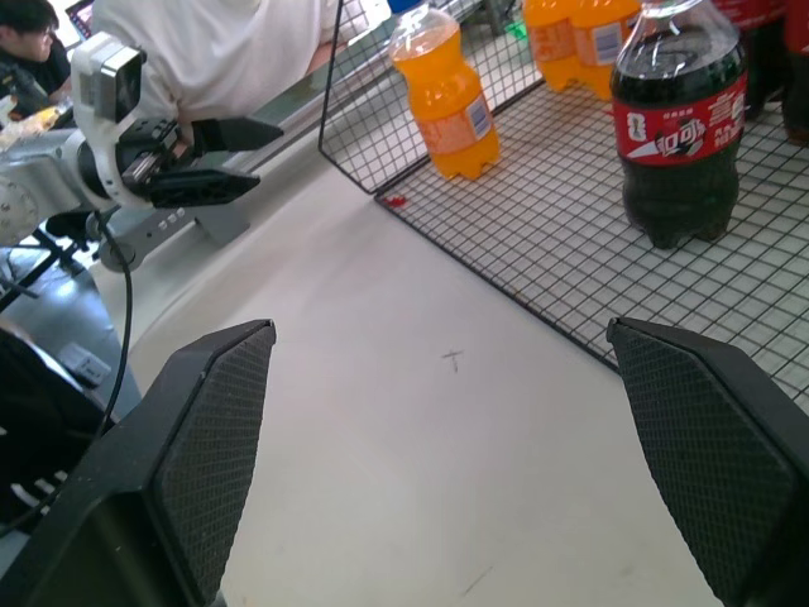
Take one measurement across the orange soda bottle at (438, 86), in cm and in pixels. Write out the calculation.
True size: about 5.5 cm
Endpoints: (409, 98), (475, 73)
Size in the image = sqrt((475 - 409)^2 + (98 - 73)^2) = 71 px
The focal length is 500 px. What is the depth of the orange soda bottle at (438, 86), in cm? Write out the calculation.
Distance = focal length * true size / size in the image = 500 * 5.5 / 71 = 38.7 cm
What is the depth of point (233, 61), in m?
0.81
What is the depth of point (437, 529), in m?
0.24
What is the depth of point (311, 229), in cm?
49.0
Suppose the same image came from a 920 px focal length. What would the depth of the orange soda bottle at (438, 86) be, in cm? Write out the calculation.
Distance = focal length * true size / size in the image = 920 * 5.5 / 71 = 71.3 cm
